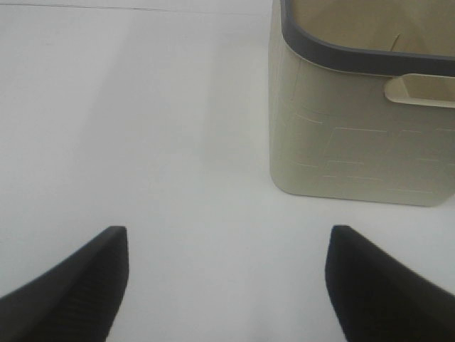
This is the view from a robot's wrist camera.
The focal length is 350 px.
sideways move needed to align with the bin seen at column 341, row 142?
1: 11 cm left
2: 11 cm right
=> 2
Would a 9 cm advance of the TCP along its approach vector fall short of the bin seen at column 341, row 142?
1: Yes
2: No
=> 1
